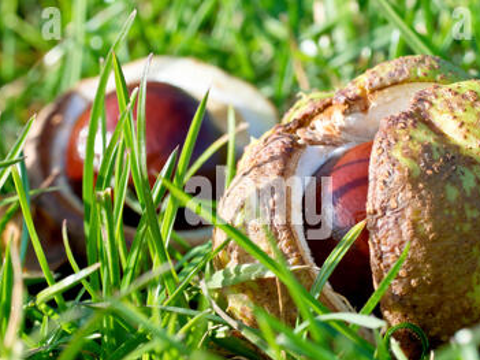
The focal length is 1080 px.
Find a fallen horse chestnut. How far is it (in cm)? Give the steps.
Pixel: (160, 138)
Endpoints: (34, 188), (248, 84)
Apparent size = √((248 − 34)² + (188 − 84)²) = 238 px
True size ≈ 5.2 cm
Distance from the camera = focal length × true size / apparent size = 1080 × 5.2 / 238 = 23.6 cm
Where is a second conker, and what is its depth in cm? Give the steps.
Pixel: (157, 133)
Endpoints: (67, 147), (211, 119)
Apparent size = √((211 − 67)² + (147 − 119)²) = 147 px
True size ≈ 3.0 cm
Distance from the camera = focal length × true size / apparent size = 1080 × 3.0 / 147 = 22.0 cm
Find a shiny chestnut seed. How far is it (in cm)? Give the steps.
Pixel: (345, 219)
Endpoints: (342, 153), (353, 304)
Apparent size = √((353 − 342)² + (304 − 153)²) = 151 px
True size ≈ 2.4 cm
Distance from the camera = focal length × true size / apparent size = 1080 × 2.4 / 151 = 17.2 cm
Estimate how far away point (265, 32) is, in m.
0.278
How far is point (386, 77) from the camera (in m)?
0.181
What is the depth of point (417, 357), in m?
0.170
